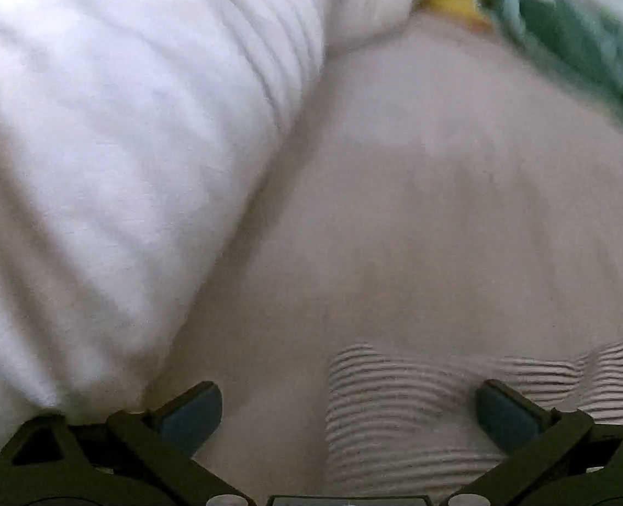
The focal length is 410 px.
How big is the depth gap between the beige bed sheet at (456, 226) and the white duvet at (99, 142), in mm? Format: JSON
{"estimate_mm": 149}
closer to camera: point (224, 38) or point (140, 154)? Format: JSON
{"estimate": "point (140, 154)"}
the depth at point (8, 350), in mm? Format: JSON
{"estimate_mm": 69}
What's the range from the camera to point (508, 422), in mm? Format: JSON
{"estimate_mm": 103}
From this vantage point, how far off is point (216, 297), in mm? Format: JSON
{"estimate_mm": 181}
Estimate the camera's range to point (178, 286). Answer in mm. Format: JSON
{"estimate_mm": 124}
